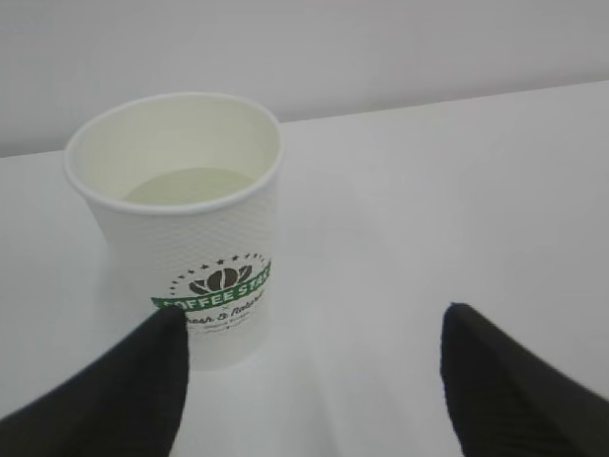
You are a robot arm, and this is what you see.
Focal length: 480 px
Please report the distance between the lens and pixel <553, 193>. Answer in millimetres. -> about 346 millimetres
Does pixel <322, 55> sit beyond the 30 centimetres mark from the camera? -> yes
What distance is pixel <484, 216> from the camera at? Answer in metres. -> about 0.328 metres
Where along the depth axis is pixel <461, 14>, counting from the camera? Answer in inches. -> about 16.6 inches
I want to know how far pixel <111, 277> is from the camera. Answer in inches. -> about 11.4 inches
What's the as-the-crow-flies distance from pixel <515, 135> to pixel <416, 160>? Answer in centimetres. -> about 9.6 centimetres
